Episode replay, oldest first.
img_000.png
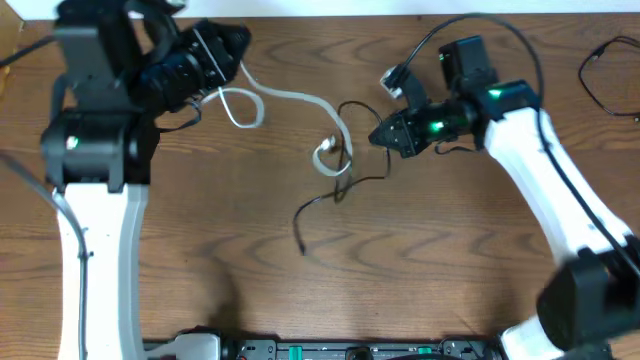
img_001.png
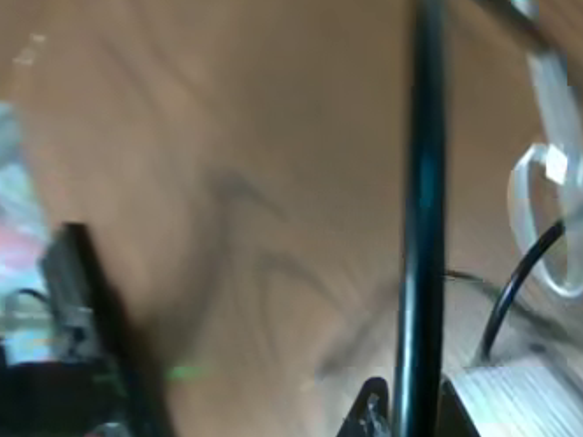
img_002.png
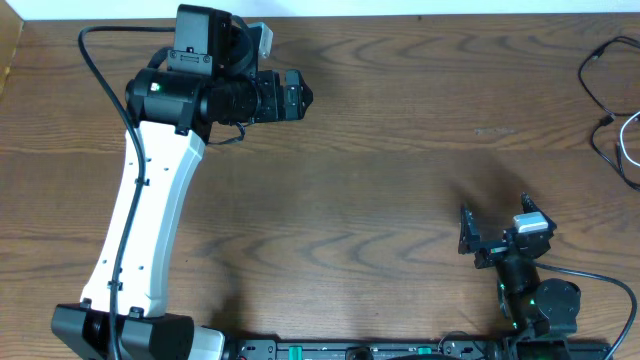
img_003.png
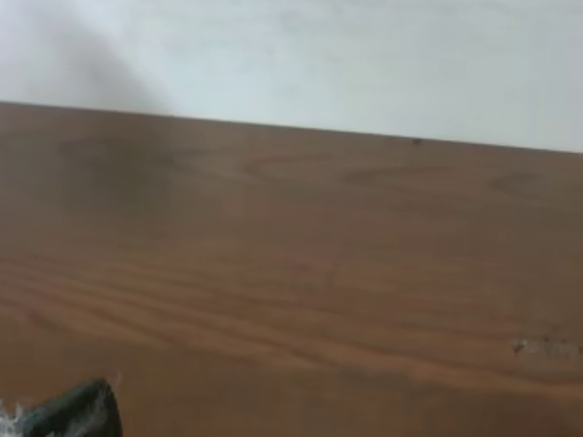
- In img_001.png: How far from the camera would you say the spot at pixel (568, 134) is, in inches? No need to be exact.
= 12
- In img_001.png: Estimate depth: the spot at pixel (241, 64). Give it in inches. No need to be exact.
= 20
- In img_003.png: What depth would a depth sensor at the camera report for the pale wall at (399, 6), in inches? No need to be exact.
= 22
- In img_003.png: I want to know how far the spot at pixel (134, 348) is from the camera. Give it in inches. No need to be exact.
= 14
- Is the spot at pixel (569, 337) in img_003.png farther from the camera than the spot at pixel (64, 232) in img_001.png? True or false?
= false
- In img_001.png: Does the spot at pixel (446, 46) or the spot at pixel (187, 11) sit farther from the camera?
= spot at pixel (187, 11)
